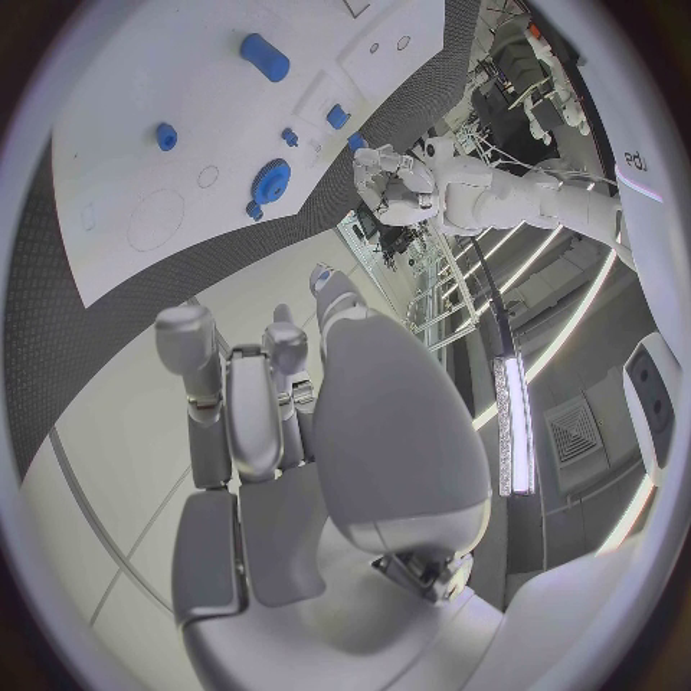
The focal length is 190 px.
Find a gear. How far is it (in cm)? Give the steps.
Position in the image: (269, 180)
Edges: (257, 203), (285, 161)
Span in pixels = sqrt((285 - 257)^2 + (203 - 161)^2) = 50 px
Actual span: about 6.1 cm
Depth = focal length * actual span / span in pixels = 190 * 6.1 / 50 = 23.2 cm
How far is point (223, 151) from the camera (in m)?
0.136
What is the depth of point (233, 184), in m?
0.186
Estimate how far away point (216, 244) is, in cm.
25.6
